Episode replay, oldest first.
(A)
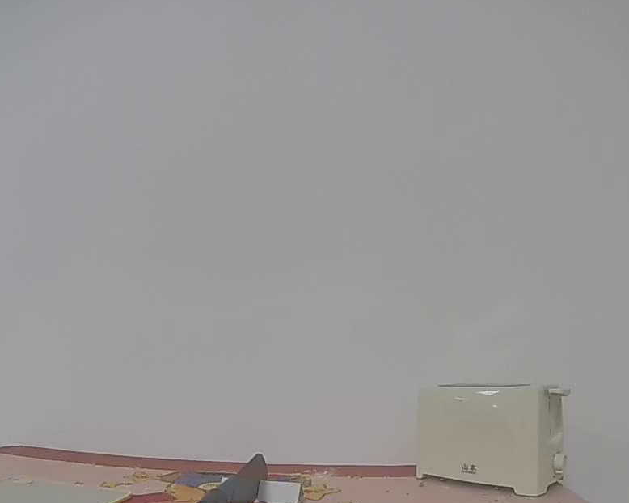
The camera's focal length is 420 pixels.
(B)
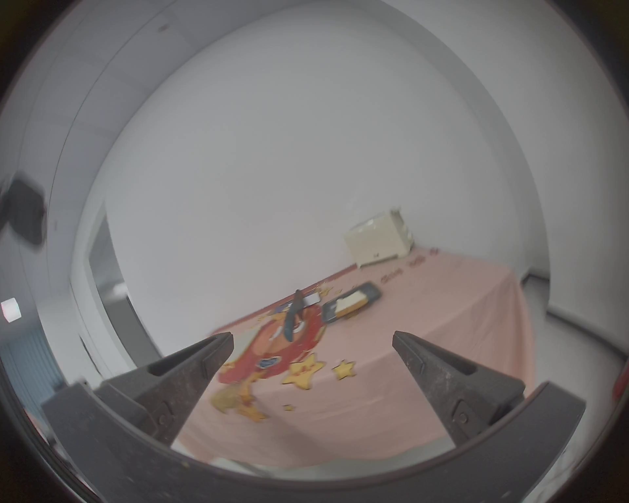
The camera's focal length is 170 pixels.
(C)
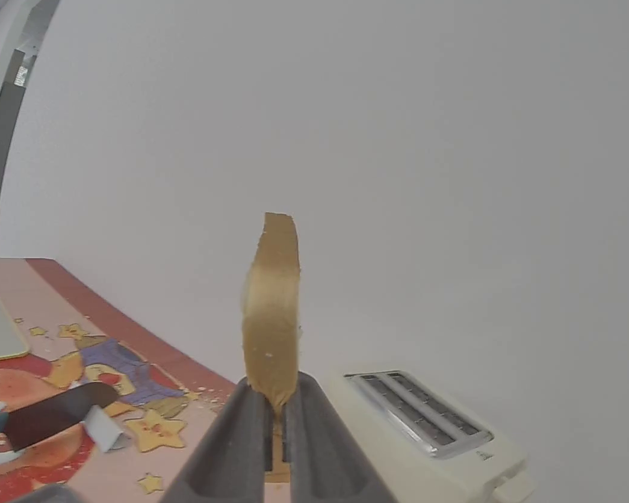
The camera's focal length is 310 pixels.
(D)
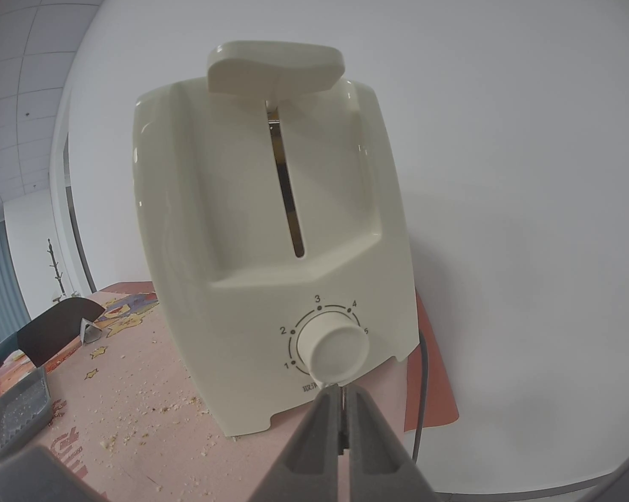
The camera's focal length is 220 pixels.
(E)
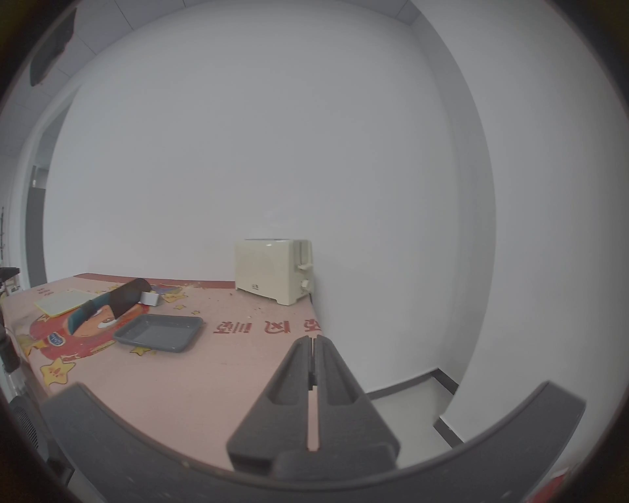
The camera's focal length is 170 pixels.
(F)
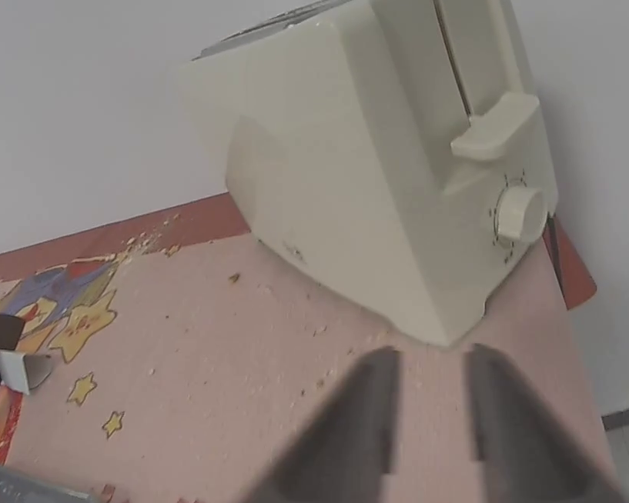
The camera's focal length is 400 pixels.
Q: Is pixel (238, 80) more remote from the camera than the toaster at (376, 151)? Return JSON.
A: {"answer": true}
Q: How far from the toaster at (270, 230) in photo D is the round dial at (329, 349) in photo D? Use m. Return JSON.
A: {"answer_m": 0.050}
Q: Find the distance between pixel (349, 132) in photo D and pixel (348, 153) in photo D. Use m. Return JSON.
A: {"answer_m": 0.010}
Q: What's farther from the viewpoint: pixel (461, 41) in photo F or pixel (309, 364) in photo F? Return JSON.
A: {"answer": "pixel (309, 364) in photo F"}
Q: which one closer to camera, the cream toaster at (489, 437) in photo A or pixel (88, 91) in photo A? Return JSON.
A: {"answer": "cream toaster at (489, 437) in photo A"}
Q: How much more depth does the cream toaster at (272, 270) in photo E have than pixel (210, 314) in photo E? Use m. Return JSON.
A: {"answer_m": 0.084}
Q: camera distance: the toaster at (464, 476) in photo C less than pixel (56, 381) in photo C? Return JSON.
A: {"answer": true}
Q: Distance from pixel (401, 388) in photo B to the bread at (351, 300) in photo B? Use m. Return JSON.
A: {"answer_m": 0.210}
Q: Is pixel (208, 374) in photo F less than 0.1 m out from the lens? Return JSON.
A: {"answer": false}
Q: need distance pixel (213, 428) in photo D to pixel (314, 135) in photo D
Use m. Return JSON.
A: {"answer_m": 0.153}
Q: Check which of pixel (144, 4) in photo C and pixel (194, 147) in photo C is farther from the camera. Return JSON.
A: {"answer": "pixel (144, 4) in photo C"}
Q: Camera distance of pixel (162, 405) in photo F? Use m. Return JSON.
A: {"answer_m": 0.259}
